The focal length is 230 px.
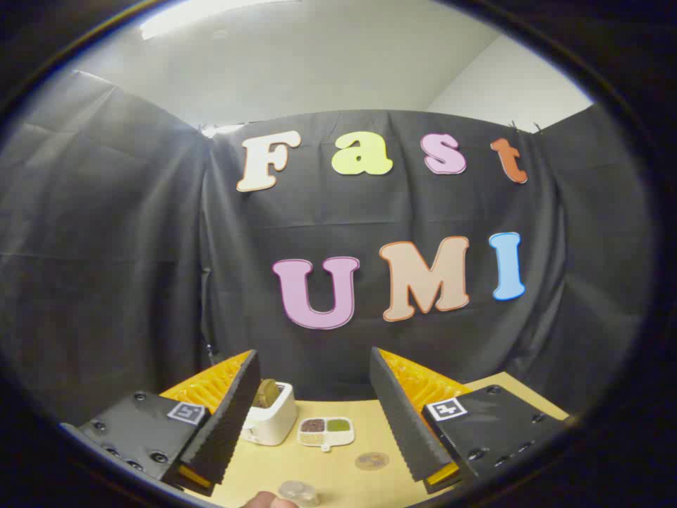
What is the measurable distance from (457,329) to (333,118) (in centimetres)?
113.1

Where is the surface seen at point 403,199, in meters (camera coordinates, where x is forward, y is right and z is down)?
(0.820, 0.242, -0.234)

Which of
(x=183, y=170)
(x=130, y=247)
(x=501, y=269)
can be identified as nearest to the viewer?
(x=130, y=247)

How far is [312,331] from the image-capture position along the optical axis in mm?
784

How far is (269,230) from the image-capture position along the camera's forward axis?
0.816 meters

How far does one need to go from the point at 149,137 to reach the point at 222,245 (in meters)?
0.577

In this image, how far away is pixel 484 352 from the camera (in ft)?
2.479

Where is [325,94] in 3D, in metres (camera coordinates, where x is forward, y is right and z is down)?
(1.331, -0.065, -1.376)

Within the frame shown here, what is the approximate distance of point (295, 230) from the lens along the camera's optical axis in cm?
81.5

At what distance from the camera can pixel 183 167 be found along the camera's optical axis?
26.68 inches

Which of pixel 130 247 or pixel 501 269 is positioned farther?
pixel 501 269

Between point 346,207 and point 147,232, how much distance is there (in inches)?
27.28

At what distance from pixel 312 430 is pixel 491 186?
124.6cm

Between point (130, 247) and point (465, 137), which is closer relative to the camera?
point (130, 247)

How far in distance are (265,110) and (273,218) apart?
1362 mm

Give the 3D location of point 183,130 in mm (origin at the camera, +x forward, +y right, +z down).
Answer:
(638, -604, -584)

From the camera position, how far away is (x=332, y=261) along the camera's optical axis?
803 millimetres

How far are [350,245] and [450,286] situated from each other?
0.421 metres

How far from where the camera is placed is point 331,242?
0.810 metres

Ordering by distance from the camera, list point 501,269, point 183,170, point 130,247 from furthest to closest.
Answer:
point 501,269
point 183,170
point 130,247

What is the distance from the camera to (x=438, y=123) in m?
0.873

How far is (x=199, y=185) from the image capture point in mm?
773
